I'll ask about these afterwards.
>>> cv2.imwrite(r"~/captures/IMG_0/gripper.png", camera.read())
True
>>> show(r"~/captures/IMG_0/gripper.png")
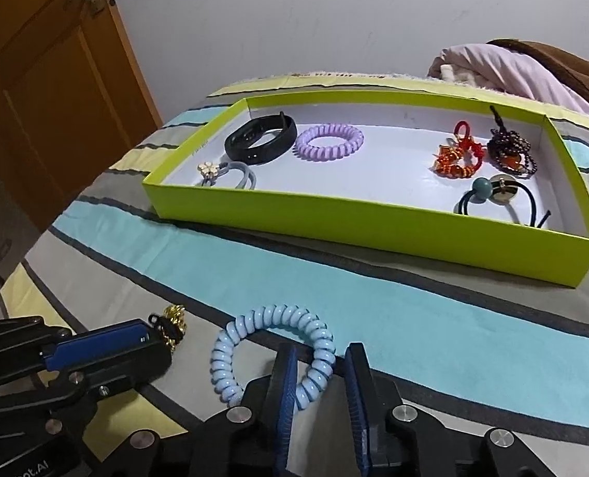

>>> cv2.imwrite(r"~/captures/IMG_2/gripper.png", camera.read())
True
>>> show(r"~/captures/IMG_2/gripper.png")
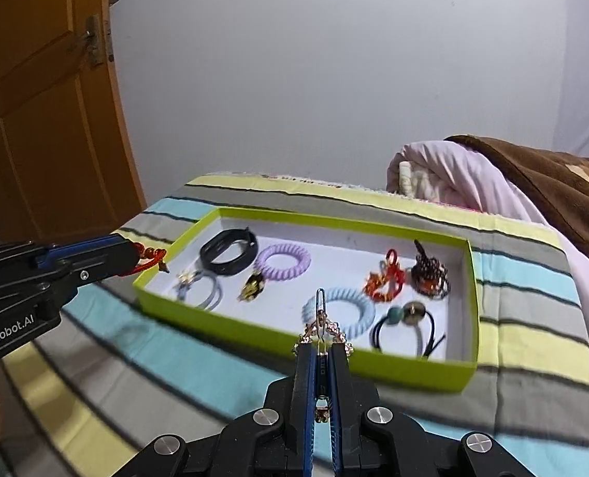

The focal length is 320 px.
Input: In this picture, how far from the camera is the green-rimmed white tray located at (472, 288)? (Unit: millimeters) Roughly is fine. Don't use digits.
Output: Two hundred twenty-two millimetres.
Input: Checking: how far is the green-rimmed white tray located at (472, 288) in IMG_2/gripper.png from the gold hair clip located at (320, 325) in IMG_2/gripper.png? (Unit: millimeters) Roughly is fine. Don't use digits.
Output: One hundred fifty-five millimetres.
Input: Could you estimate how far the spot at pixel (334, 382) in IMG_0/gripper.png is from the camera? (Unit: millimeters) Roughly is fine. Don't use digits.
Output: One hundred seventeen millimetres.
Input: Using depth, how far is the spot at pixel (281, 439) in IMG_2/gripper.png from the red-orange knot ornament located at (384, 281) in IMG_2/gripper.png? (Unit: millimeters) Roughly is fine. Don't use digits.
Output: Two hundred nineteen millimetres.
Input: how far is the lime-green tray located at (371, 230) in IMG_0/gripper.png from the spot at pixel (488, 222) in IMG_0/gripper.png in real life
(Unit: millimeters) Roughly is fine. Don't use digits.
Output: Fifty-six millimetres.
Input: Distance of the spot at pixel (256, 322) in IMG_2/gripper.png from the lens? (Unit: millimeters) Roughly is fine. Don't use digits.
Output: Two hundred fifty millimetres.
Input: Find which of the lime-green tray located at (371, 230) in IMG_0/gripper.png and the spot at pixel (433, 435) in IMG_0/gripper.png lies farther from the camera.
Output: The lime-green tray located at (371, 230) in IMG_0/gripper.png.
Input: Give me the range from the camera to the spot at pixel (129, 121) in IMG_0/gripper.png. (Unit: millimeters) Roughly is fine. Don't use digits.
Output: Nine hundred thirty millimetres.
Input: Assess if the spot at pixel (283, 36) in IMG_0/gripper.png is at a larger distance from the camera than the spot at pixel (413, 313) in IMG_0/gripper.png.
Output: Yes.
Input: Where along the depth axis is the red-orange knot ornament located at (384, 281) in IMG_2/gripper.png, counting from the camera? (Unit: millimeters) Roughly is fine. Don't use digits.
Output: Two hundred seventy millimetres.
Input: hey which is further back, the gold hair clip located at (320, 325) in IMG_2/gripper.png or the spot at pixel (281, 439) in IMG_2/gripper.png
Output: The gold hair clip located at (320, 325) in IMG_2/gripper.png.
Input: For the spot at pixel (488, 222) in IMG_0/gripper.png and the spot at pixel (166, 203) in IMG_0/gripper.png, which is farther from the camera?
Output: The spot at pixel (166, 203) in IMG_0/gripper.png.
